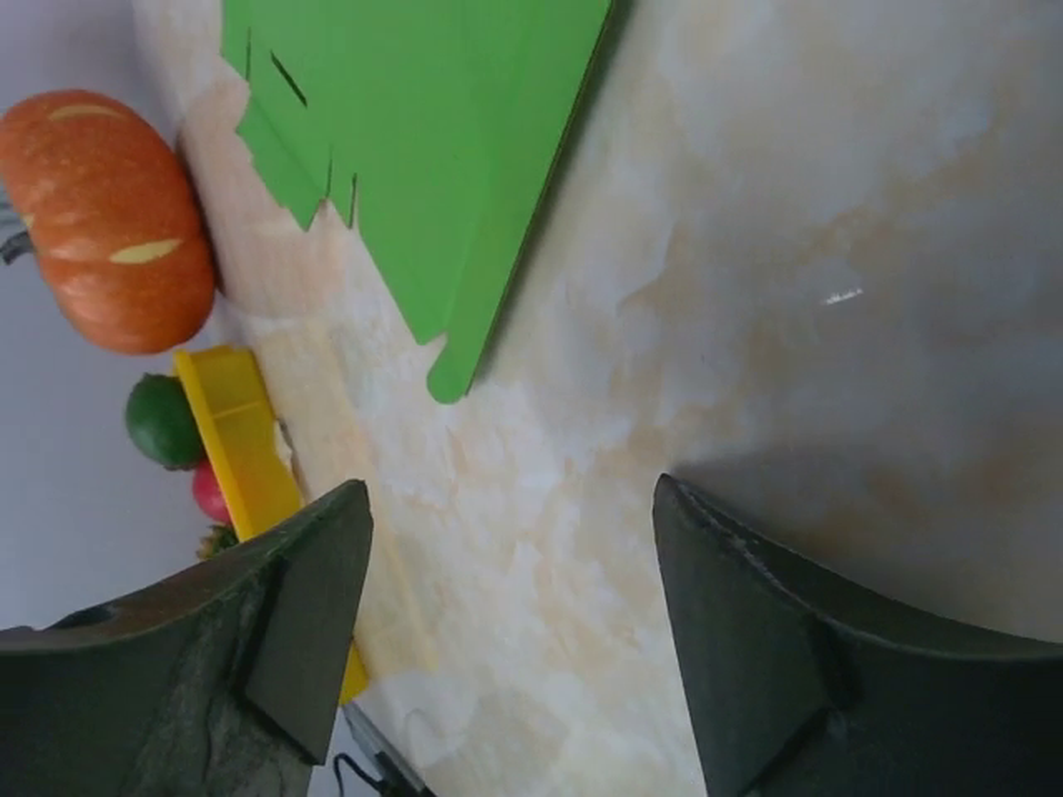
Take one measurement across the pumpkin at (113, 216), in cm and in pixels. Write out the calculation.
Physical size ≈ 12.6 cm
Opposite edges: (37, 250), (187, 184)
Size in pixels = √((187 - 37)² + (250 - 184)²) = 164 px
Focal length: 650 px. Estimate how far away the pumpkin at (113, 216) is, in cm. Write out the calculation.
Depth = focal length · physical size / size in pixels = 650 · 12.6 / 164 = 49.9 cm
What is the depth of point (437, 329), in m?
0.221
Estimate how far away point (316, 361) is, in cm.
39.5
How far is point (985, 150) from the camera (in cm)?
7.9
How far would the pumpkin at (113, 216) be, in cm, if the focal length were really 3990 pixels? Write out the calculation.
Depth = focal length · physical size / size in pixels = 3990 · 12.6 / 164 = 306.5 cm
